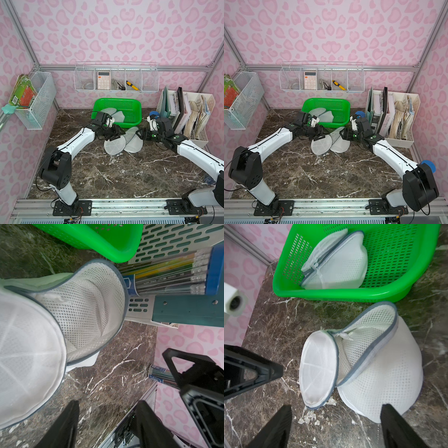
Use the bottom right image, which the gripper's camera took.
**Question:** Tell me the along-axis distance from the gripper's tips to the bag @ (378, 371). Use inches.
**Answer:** 3.2

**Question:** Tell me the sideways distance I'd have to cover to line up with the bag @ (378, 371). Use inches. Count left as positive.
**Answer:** -2.3

